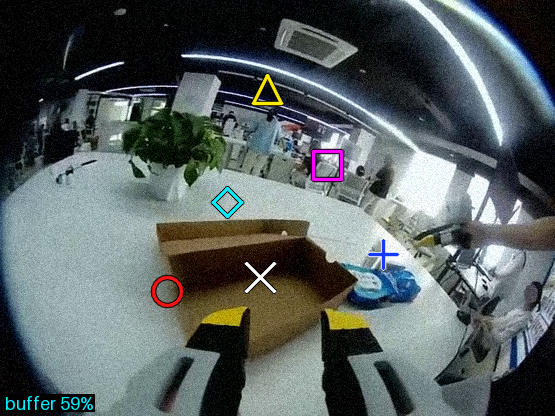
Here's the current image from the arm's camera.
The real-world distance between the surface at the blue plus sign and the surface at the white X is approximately 57.8 cm.
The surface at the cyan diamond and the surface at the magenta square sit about 229.6 cm from each other.
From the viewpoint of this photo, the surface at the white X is 36.8 cm away.
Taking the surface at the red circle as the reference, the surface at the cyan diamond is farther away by 38.3 cm.
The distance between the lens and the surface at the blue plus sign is 70.1 cm.
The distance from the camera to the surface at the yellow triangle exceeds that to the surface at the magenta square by 193.0 cm.
